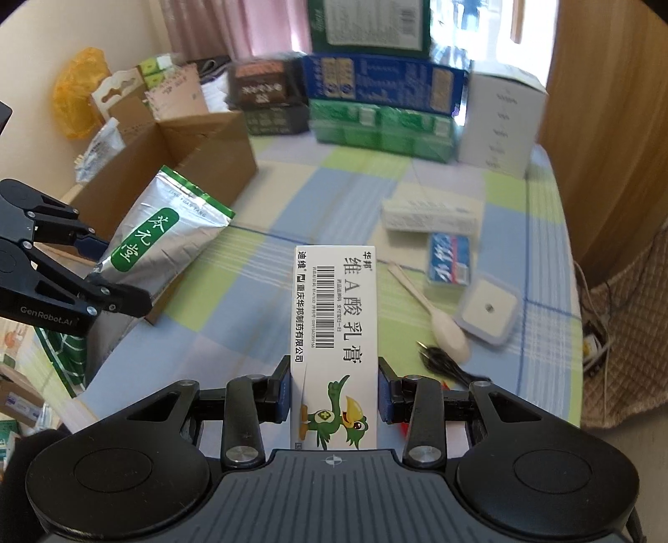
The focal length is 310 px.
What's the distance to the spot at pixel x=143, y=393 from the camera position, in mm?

approximately 312 millimetres

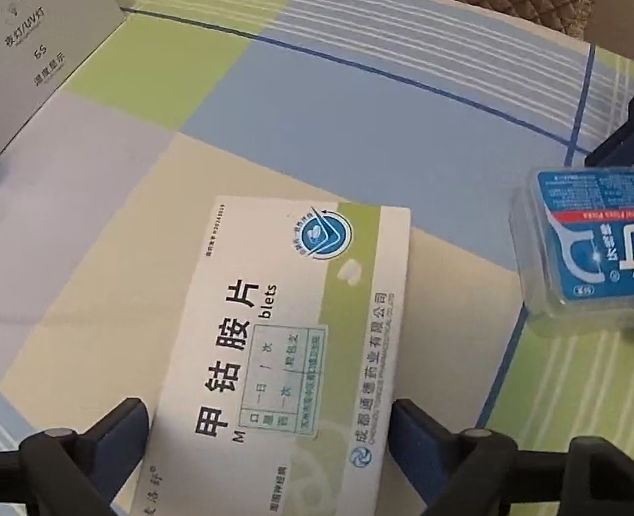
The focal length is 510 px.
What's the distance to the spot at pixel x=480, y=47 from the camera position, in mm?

approximately 245 millimetres

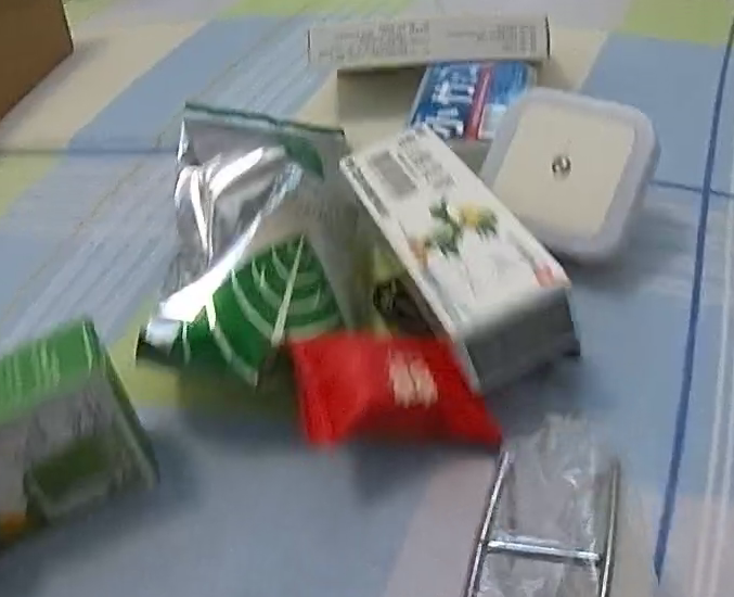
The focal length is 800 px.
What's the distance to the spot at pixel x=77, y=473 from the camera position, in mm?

approximately 252 millimetres

